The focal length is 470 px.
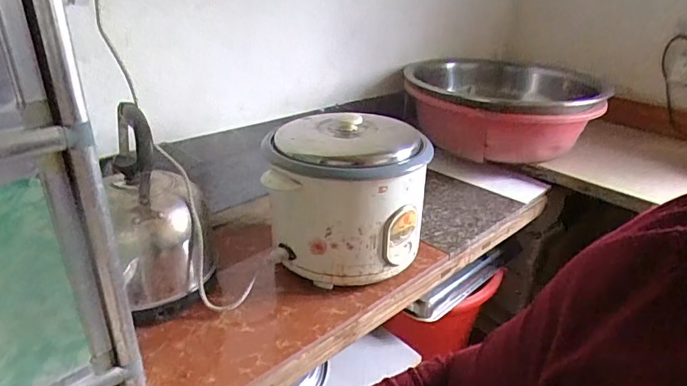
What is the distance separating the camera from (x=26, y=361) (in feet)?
1.624

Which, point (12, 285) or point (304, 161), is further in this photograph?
point (304, 161)

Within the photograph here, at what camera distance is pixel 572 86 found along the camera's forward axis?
1503mm

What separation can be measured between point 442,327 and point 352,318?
419mm

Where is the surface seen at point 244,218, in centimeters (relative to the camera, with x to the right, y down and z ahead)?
(-23.2, 5.9, 108.7)

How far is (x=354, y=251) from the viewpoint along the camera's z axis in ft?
2.543

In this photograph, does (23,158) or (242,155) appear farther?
(242,155)

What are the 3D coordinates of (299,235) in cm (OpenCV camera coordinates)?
(-7.4, 7.3, 78.9)

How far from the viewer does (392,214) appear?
2.512ft

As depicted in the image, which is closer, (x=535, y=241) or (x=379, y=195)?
(x=379, y=195)

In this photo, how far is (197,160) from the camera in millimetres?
1055

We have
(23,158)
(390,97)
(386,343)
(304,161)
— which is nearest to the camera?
(23,158)

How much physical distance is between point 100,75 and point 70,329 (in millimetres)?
509

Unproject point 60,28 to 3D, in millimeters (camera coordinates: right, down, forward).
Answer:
(-251, -145, 413)

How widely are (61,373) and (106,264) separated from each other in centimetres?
13.8

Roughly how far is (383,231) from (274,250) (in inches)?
7.69

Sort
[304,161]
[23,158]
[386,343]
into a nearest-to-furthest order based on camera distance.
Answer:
[23,158], [304,161], [386,343]

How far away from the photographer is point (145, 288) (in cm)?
71.7

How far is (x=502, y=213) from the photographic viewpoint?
1099 millimetres

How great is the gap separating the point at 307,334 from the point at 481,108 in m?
0.713

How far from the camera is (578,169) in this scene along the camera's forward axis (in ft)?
4.437

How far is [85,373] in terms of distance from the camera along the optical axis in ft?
1.785
